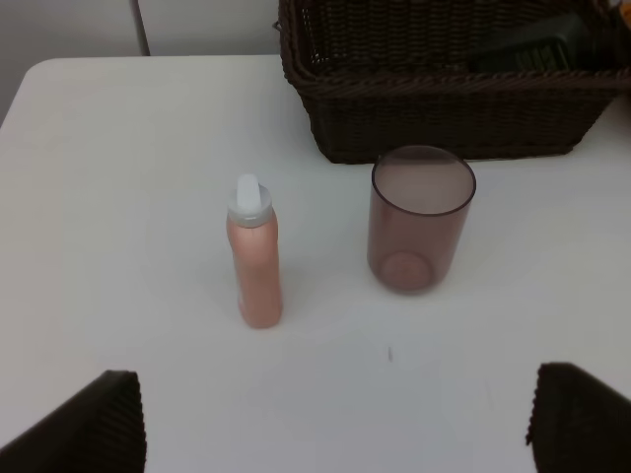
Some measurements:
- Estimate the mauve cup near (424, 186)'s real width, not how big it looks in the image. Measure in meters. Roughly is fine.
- approx. 0.06 meters
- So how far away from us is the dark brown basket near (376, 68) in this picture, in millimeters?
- approx. 646 millimeters
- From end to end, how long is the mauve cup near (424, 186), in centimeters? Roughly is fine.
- approx. 11 centimeters
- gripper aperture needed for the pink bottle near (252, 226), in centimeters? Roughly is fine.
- approx. 3 centimeters
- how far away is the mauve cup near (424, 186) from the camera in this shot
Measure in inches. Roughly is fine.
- approx. 17 inches
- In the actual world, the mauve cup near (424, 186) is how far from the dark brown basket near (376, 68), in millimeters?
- approx. 252 millimeters
